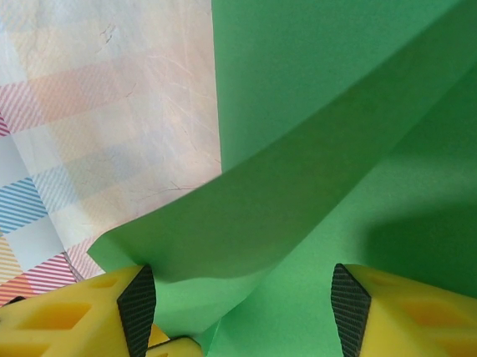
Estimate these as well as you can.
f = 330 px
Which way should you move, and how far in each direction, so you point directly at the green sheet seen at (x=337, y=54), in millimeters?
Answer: Right 22 mm, up 60 mm.
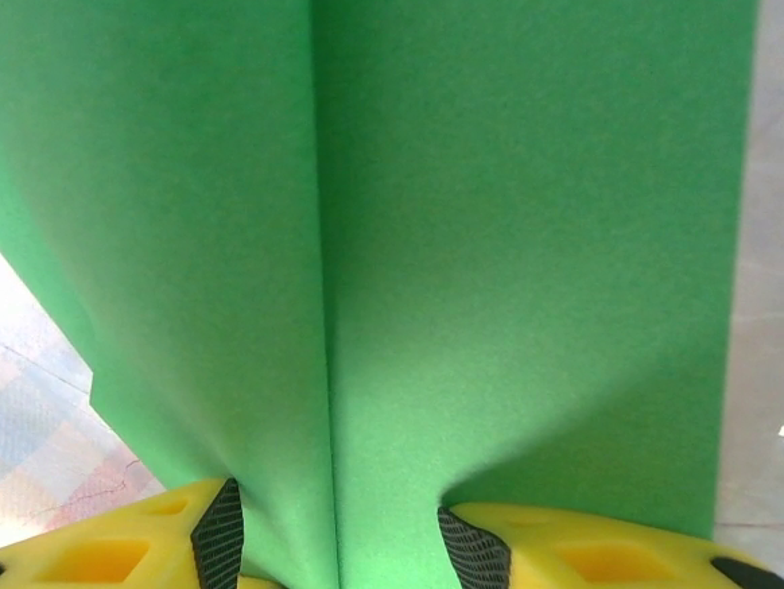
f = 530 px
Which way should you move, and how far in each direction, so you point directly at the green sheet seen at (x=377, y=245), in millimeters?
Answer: Right 2 mm, up 51 mm.
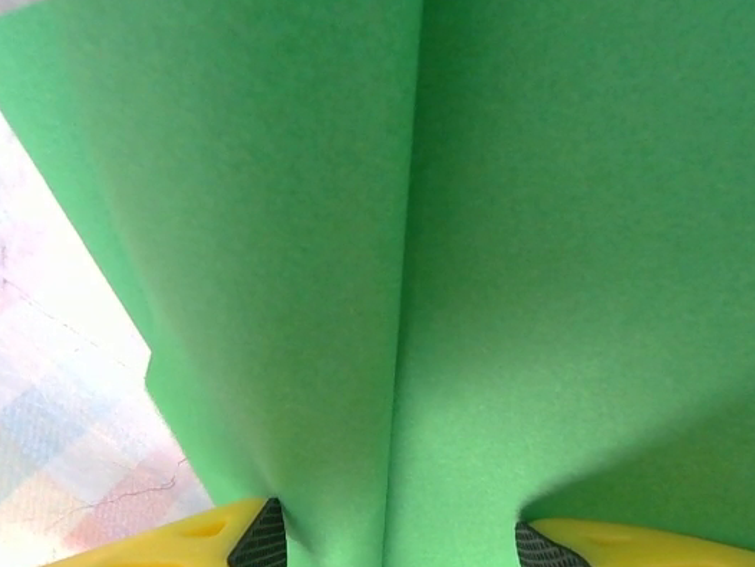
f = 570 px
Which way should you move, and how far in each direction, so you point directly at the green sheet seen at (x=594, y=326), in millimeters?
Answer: Right 19 mm, up 44 mm.
